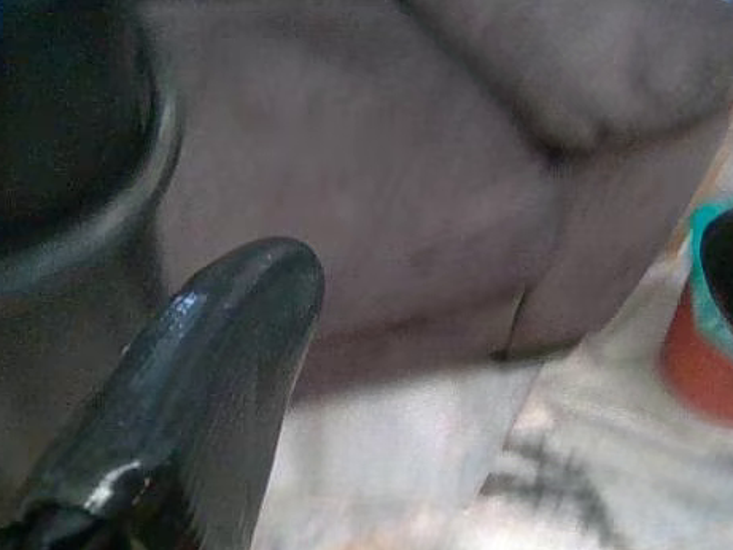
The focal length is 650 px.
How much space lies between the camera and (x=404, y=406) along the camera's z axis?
96.2 cm

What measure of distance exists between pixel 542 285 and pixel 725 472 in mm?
410

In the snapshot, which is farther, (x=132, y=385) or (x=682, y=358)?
(x=682, y=358)

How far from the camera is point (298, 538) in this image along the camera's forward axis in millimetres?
821

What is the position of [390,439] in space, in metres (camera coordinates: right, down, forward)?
(0.036, 0.237, 0.923)

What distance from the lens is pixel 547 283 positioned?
833 mm

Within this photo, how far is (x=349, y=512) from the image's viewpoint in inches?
33.28

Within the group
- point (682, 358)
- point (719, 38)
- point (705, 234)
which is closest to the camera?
point (705, 234)

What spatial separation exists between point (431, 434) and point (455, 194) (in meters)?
0.40

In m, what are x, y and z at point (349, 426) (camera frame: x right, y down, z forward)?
(-0.024, 0.220, 0.935)

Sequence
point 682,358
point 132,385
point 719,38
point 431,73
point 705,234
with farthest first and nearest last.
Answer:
point 682,358 > point 431,73 > point 719,38 > point 705,234 > point 132,385

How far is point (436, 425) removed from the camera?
0.94 metres

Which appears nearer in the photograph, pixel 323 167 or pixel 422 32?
pixel 323 167

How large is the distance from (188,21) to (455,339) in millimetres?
534

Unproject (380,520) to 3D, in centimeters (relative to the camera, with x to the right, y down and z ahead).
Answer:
(2.0, 32.2, 84.0)

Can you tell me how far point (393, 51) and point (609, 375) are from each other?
607 mm

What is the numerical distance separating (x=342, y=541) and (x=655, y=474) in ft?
1.50

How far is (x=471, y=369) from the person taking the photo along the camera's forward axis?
3.330ft

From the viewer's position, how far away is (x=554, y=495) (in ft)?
2.86

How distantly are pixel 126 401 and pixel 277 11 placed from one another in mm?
877

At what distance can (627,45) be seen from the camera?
25.25 inches

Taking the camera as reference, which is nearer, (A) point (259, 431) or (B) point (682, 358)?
(A) point (259, 431)

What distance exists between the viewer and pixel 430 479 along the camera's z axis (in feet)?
2.90
